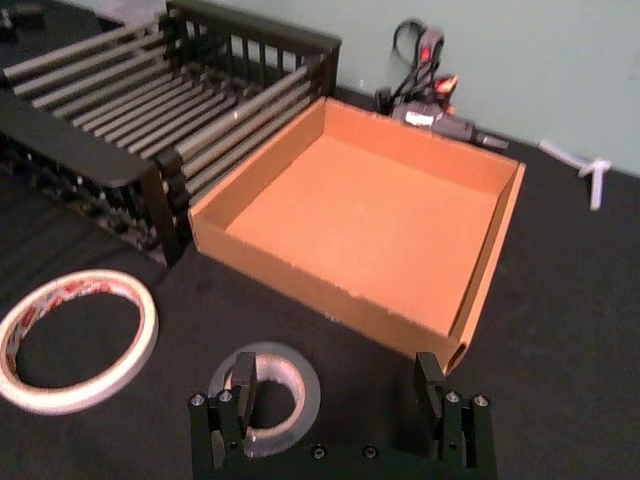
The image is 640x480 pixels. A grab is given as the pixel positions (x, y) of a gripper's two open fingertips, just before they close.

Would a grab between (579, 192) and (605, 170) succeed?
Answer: No

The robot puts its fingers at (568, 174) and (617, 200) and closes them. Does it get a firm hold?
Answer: No

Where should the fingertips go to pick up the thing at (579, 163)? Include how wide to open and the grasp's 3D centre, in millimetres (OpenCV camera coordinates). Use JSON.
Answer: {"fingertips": [[570, 174], [609, 179]], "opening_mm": 39, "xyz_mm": [265, -68, 386]}

